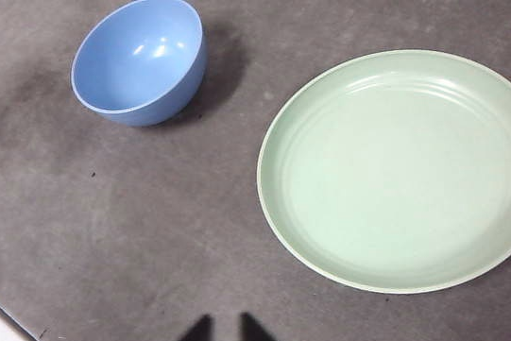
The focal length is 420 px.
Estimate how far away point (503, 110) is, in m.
0.310
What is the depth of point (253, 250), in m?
0.346
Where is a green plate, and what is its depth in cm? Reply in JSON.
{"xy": [388, 167], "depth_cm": 33.3}
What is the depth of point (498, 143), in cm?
31.1
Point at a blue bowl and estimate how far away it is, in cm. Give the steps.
Pixel: (140, 61)
Edge pixels: (73, 62), (205, 62)
Apparent span = 205 - 73 = 132 px
Actual span ≈ 13.2 cm
Depth = focal length * actual span / apparent span = 420 * 13.2 / 132 = 42.0 cm
